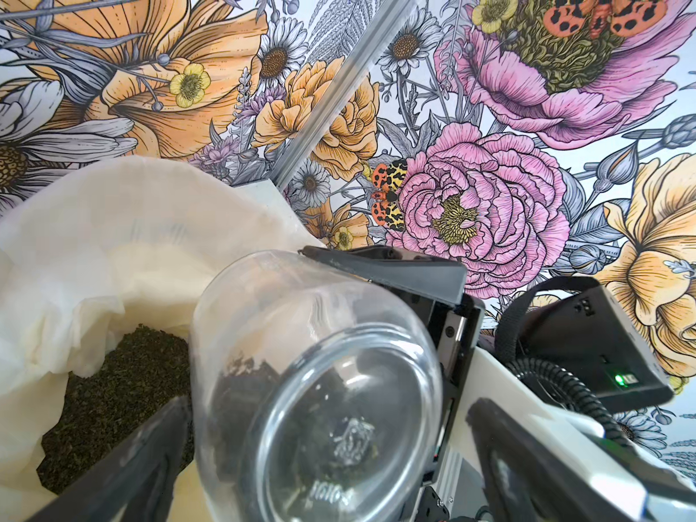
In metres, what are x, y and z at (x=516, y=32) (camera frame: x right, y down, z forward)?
(0.276, -0.353, 0.487)

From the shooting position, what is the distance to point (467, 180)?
0.600m

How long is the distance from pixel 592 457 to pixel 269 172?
803 mm

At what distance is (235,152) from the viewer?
0.593 metres

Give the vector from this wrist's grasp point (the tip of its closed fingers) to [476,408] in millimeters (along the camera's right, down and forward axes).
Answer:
(46, -3, 2)

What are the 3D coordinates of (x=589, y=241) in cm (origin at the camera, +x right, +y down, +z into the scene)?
(42.7, -3.4, 54.3)

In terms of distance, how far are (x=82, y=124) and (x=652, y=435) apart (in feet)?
3.426

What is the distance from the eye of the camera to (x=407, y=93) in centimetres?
59.8

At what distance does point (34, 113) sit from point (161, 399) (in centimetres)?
34.1

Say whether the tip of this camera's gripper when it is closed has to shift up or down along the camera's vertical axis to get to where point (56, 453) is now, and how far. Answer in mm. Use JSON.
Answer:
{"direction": "down", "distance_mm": 140}

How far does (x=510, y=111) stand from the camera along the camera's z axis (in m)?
0.528

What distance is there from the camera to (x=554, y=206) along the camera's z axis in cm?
54.8

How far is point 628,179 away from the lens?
48.9 centimetres

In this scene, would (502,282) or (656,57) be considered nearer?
(656,57)

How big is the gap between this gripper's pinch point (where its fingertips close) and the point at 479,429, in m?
0.046

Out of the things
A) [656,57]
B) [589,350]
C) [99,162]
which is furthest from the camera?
[656,57]

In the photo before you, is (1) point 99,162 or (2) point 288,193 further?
(2) point 288,193

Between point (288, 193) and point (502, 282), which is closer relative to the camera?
point (502, 282)

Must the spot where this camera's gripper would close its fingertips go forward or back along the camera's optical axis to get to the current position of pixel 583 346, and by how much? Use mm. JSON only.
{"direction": "forward", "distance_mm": 85}

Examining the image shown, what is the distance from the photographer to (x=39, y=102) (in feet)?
0.912

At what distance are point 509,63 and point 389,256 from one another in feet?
1.738

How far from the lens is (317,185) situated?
0.776m

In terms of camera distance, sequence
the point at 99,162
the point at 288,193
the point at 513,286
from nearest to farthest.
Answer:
the point at 99,162
the point at 513,286
the point at 288,193

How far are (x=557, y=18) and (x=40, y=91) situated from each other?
0.684m

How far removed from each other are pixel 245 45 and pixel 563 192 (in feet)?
1.868

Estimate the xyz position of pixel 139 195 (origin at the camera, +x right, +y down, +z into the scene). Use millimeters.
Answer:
(-180, -52, 241)

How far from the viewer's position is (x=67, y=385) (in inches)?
12.47
